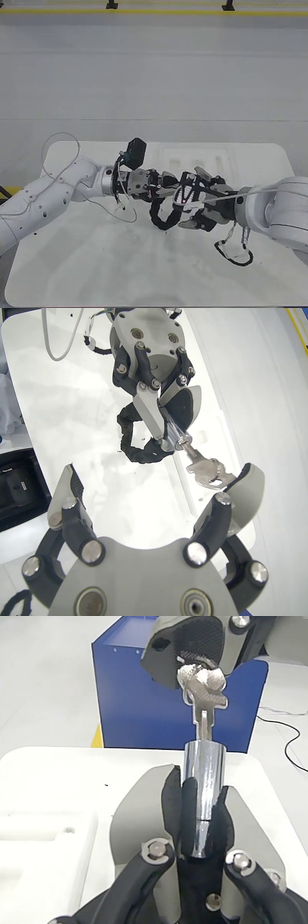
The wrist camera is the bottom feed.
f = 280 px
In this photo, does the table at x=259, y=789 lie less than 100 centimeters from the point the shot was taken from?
yep

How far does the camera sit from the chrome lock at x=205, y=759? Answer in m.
about 0.116 meters

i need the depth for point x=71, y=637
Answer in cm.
about 389.1 centimeters

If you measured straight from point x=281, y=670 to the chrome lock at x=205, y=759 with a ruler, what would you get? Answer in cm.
about 385.8 centimeters

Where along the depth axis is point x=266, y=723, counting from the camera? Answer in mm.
about 2222 millimeters

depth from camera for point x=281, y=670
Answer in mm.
about 3384 millimeters

